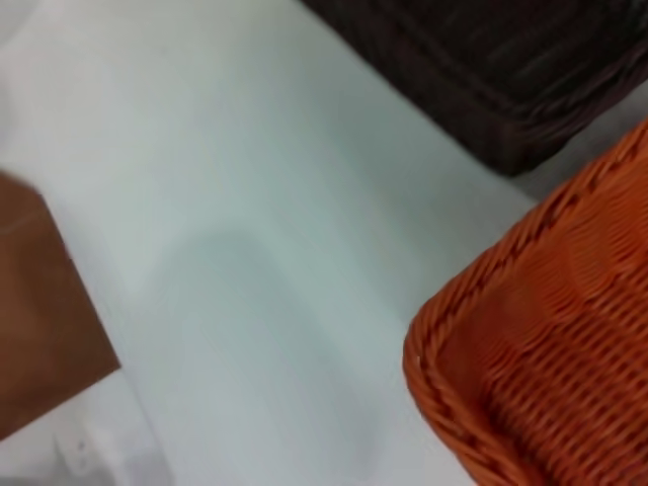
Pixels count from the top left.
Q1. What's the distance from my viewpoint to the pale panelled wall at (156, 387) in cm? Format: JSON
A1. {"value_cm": null}

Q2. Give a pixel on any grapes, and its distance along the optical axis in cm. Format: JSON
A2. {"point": null, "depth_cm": null}

